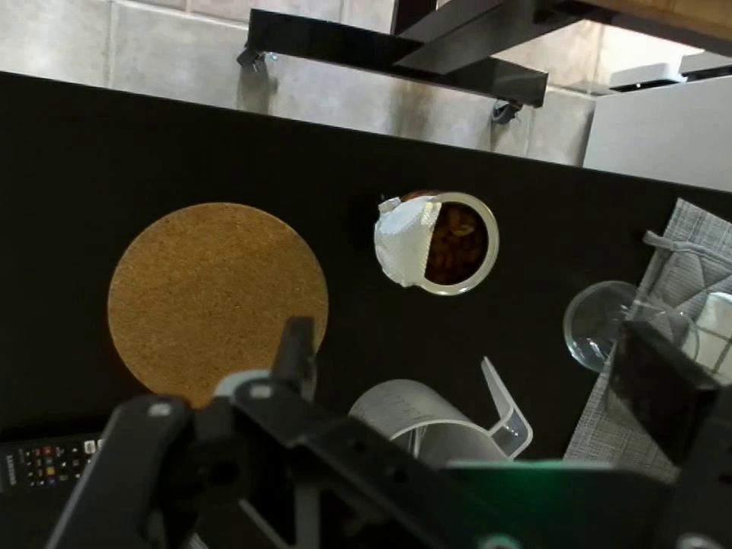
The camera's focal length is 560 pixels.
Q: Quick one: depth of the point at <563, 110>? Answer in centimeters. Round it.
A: That's 130 centimeters.
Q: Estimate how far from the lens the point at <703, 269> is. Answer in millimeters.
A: It's about 586 millimeters away.
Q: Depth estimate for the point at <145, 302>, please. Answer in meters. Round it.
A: About 0.45 meters from the camera.
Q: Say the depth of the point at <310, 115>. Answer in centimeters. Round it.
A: I'd estimate 117 centimeters.
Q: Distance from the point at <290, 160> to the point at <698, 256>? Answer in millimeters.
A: It comes to 429 millimeters.
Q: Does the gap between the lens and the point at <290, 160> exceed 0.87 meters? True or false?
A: false
